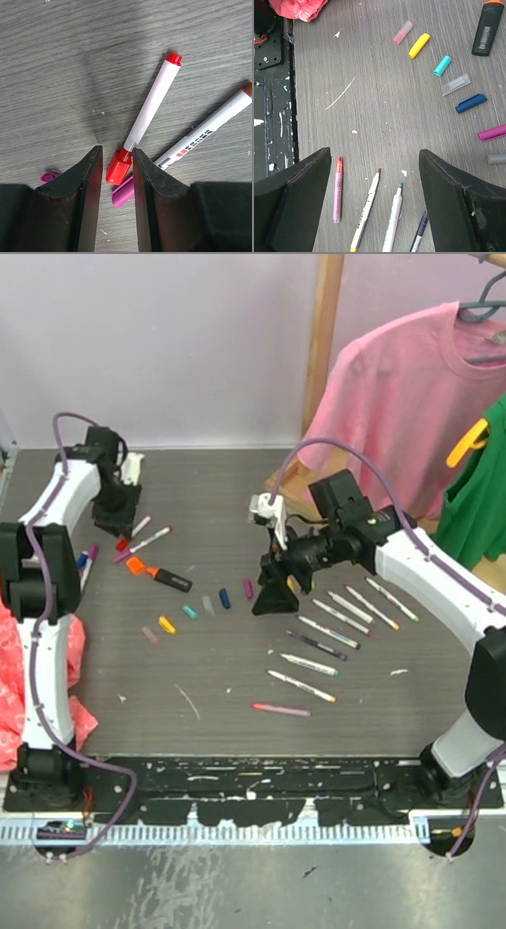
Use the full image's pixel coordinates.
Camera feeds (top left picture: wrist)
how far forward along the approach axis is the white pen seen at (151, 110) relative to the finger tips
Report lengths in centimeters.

~1.1 cm

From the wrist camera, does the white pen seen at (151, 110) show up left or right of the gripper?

Right

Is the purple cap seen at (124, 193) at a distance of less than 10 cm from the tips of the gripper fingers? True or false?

True

